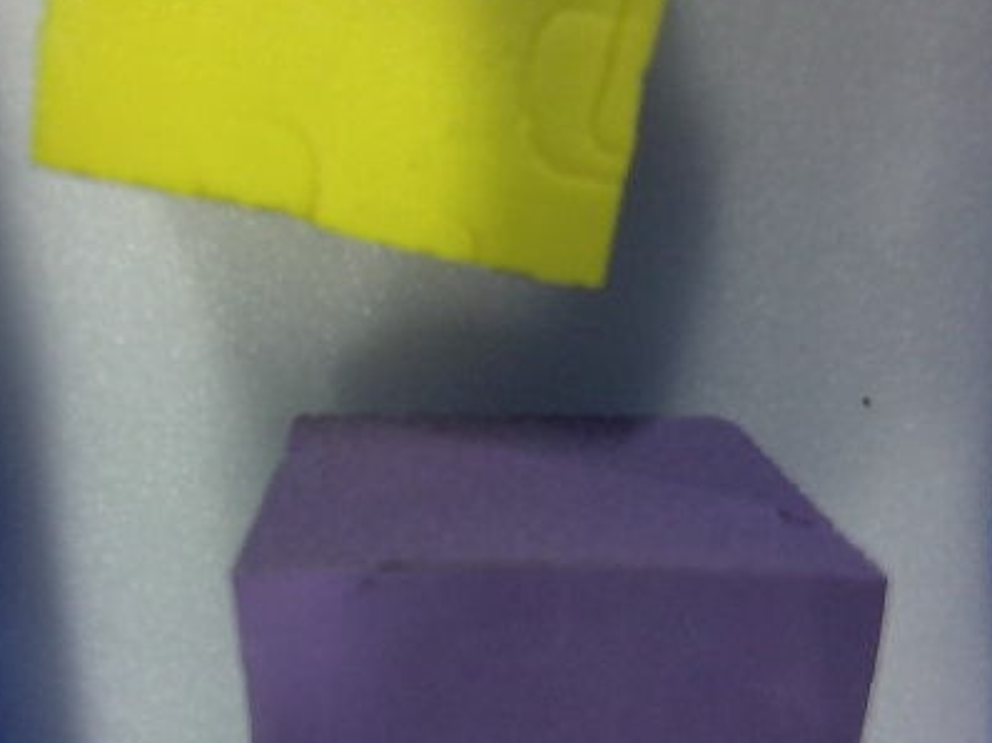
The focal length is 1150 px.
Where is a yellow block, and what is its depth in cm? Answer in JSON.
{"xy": [360, 33], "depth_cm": 11.6}
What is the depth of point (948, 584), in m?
0.196
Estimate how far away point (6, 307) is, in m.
0.183
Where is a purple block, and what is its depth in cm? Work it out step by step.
Position in the image: (559, 719)
Edge pixels: (252, 730), (861, 730)
Span in pixels = 861 - 252 = 609 px
Actual span: about 5.6 cm
Depth = focal length * actual span / span in pixels = 1150 * 5.6 / 609 = 10.6 cm
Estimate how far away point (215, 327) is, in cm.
18.5
